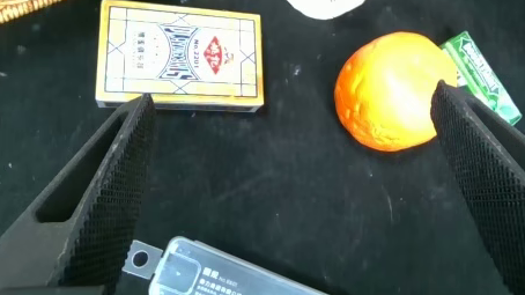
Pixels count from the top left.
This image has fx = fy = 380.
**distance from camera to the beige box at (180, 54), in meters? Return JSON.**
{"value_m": 0.221}

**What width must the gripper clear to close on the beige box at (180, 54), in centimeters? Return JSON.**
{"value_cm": 6.2}

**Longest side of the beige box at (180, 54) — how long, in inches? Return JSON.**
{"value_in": 3.8}

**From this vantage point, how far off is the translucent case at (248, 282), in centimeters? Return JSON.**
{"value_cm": 20.6}

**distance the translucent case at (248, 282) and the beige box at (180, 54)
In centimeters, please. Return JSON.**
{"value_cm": 13.5}

